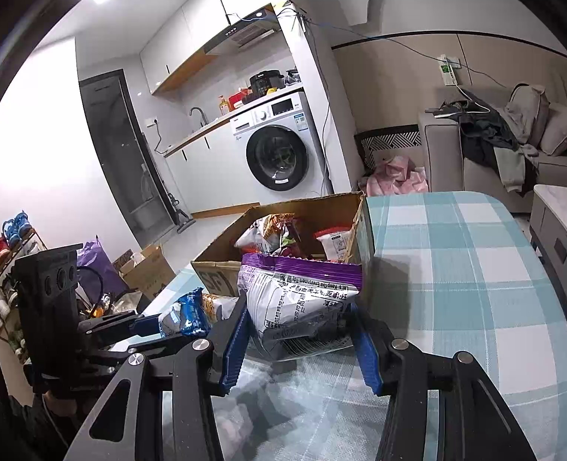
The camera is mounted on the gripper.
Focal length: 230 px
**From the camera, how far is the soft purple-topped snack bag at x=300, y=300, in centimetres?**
9.2 centimetres.

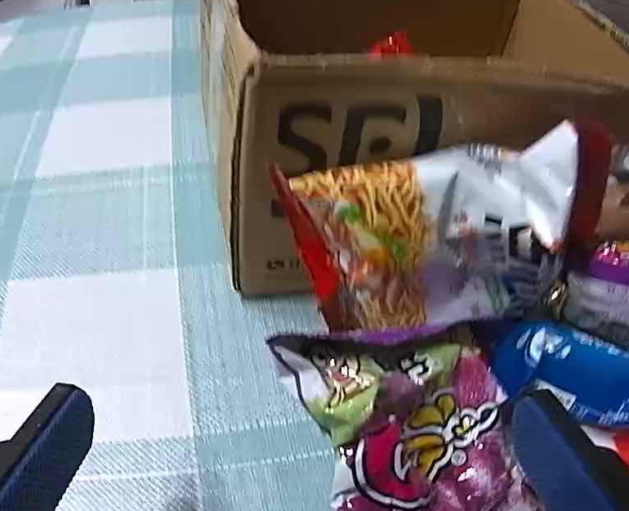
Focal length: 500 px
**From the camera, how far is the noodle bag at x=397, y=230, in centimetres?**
17.9 centimetres.

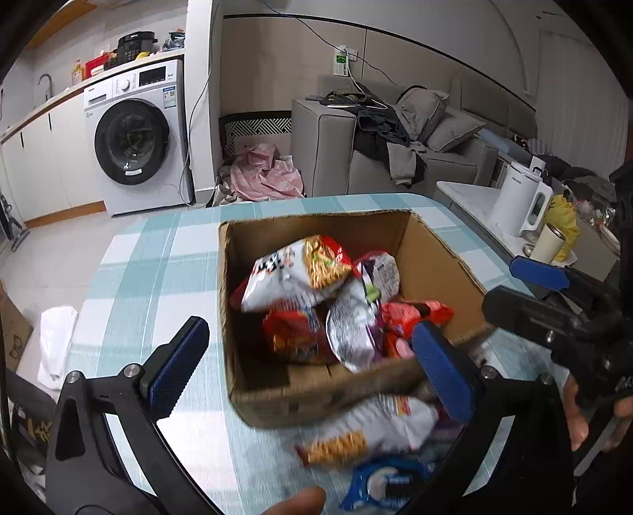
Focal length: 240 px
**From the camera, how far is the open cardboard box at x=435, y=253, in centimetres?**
27.7 centimetres.

